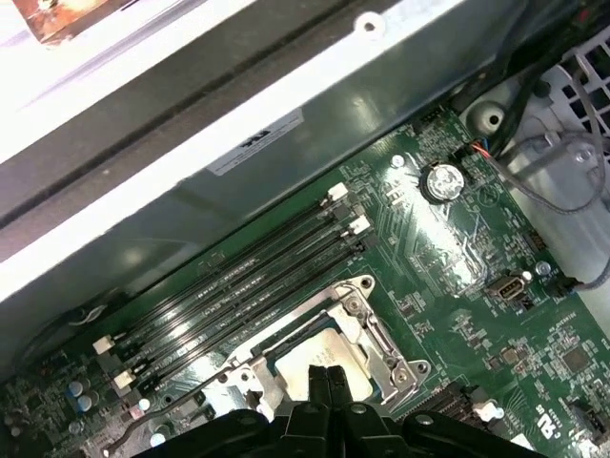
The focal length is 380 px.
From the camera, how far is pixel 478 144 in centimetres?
19.4

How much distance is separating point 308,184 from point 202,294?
0.275 ft

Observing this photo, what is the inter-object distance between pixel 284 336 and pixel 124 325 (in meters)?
0.088

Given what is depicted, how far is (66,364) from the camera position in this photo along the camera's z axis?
206mm

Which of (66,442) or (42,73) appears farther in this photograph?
(42,73)

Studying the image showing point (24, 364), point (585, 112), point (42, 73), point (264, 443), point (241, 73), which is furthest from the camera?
point (42, 73)

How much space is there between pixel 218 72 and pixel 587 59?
0.716 ft

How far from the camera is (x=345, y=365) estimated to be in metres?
0.197

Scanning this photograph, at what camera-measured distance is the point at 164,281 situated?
20.7 centimetres

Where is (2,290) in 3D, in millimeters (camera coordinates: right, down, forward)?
(-49, 9, 61)

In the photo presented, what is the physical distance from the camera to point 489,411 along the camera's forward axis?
0.187 m

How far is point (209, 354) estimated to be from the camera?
8.09 inches

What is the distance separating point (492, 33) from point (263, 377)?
0.191 metres

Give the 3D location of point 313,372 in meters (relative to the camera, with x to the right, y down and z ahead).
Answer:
(0.003, 0.053, 0.143)

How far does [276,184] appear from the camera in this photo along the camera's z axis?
0.577 feet

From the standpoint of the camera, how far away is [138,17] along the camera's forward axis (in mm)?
235

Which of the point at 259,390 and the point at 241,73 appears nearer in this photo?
the point at 241,73

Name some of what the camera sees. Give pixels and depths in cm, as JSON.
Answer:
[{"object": "cpu", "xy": [303, 356], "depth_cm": 19.8}]
